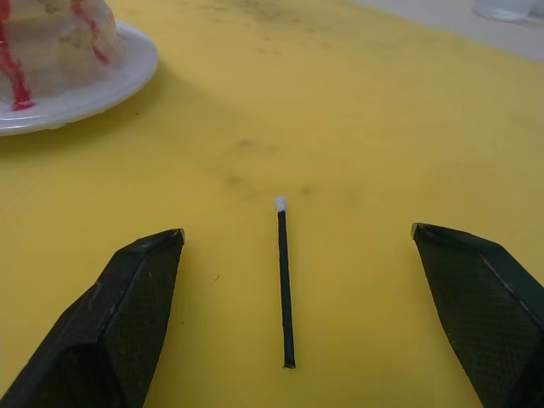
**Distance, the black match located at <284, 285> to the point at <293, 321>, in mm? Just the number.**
11

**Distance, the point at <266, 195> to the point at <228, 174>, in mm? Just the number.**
19

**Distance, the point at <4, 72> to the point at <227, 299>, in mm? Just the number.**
119

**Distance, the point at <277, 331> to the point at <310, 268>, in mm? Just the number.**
24

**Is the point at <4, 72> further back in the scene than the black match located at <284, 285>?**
yes

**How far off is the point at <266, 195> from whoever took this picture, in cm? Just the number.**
13

